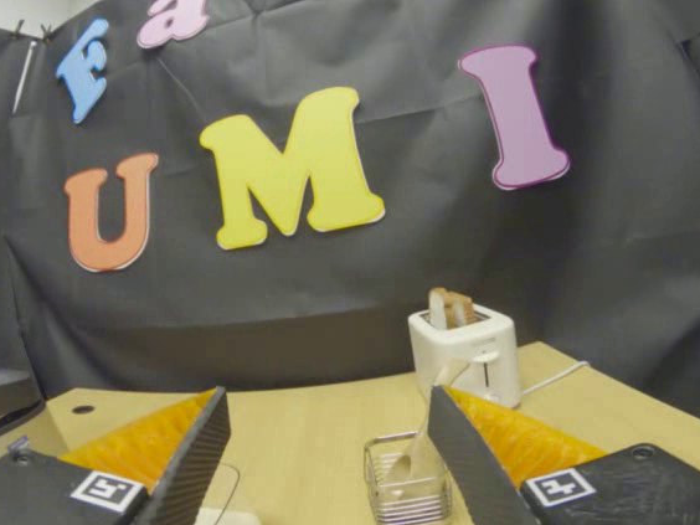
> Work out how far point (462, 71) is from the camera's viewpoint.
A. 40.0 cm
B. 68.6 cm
B. 68.6 cm
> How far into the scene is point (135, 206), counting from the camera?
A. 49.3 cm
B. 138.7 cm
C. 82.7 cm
C. 82.7 cm
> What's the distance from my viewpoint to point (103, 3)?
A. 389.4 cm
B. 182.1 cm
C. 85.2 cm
C. 85.2 cm
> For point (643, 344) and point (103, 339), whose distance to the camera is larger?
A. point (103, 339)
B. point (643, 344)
A. point (103, 339)
